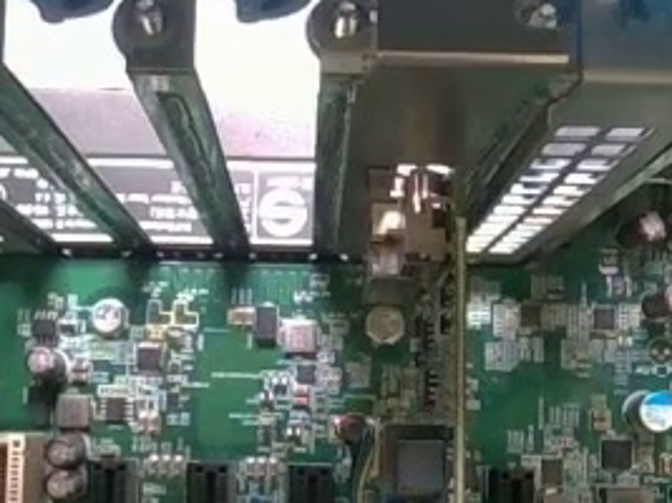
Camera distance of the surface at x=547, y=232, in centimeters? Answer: 18.2 cm
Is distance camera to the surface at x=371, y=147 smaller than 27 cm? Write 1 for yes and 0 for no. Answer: 1
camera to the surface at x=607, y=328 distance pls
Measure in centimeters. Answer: 21.2 cm
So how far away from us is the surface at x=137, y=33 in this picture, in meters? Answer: 0.107 m
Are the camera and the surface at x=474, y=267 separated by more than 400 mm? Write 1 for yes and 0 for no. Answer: 0
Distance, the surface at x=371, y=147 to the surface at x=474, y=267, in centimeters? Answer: 8.7 cm
